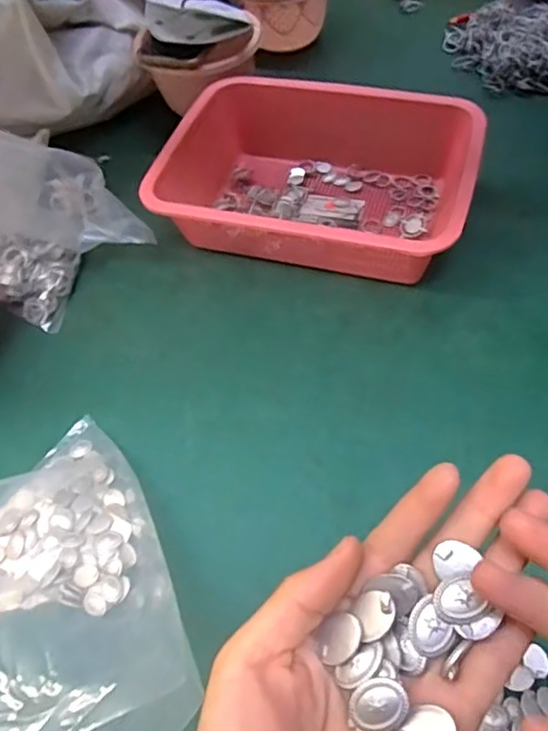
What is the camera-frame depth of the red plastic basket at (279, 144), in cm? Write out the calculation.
Edge pixels: (158, 152), (470, 207)
Real size across the line of sight ≈ 32.7 cm
Size in pixels = sqrt((470 - 158)^2 + (207 - 152)^2) = 317 px
Focal length ≈ 600 px
Distance from the camera = focal length * real size / size in pixels = 600 * 32.7 / 317 = 61.9 cm
